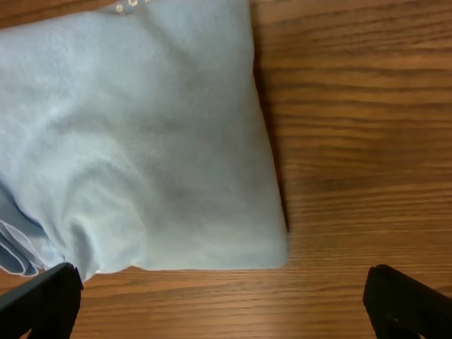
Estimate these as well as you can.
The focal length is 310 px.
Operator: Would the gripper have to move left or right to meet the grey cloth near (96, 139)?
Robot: left
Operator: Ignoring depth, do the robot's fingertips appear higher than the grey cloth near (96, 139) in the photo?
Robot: no
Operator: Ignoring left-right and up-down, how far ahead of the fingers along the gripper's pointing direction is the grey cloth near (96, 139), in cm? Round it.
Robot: 11 centimetres
